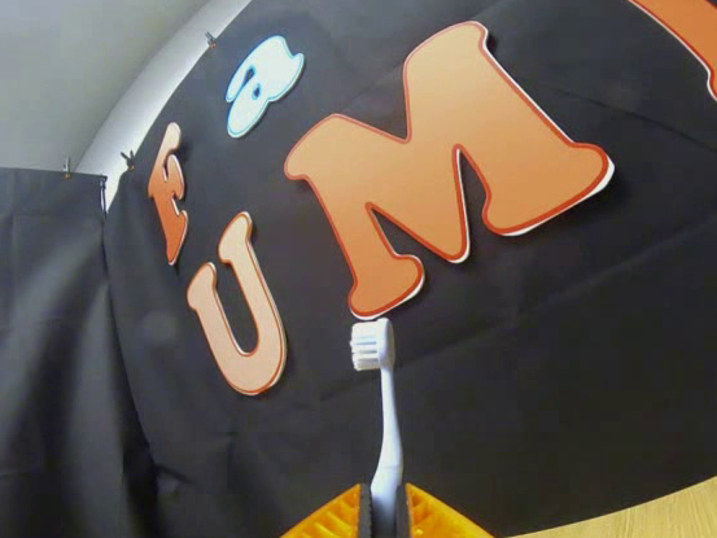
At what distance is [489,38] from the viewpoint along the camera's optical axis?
0.414 meters

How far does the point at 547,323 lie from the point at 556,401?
0.096 metres

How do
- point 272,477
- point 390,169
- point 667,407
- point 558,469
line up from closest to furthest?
1. point 667,407
2. point 558,469
3. point 390,169
4. point 272,477

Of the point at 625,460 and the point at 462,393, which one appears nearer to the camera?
the point at 625,460

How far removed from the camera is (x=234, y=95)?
75.4 centimetres

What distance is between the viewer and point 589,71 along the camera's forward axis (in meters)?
0.347

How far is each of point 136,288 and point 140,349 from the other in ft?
0.594

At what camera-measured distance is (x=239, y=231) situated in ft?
2.314

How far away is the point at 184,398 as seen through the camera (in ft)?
2.544

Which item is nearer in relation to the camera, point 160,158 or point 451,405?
point 451,405

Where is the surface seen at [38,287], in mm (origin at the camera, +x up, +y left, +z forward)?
(-26, 844, 859)

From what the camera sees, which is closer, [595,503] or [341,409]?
[595,503]

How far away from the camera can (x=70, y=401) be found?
0.767 m

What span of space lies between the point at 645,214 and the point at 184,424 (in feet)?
2.863

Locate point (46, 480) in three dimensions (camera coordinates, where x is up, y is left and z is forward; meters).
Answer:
(-0.482, 0.686, 0.590)

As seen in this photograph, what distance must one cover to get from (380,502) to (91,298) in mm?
1118

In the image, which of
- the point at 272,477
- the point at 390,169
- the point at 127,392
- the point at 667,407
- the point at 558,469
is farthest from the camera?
the point at 127,392

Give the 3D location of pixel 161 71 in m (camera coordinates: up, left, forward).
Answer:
(0.942, 0.811, 1.404)

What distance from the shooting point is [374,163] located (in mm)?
518

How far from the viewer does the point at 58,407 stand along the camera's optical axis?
735 mm

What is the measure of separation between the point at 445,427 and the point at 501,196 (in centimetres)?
31.1

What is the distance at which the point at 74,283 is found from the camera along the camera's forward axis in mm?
954

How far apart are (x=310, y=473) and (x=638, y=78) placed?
73.3 centimetres
